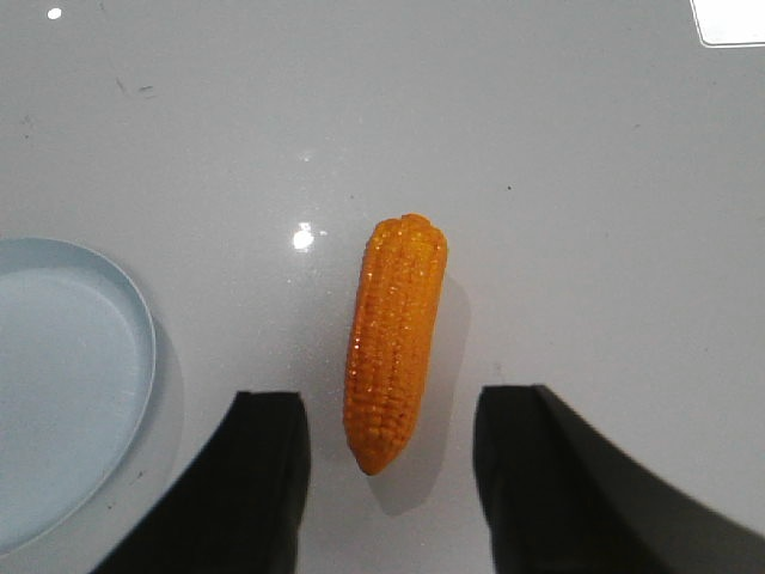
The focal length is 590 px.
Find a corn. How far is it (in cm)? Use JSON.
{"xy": [404, 256], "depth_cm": 30.7}
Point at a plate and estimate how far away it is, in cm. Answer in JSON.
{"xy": [78, 343], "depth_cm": 35.1}
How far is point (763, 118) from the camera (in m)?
0.374
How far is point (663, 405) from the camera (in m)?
0.305
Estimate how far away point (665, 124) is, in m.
0.380
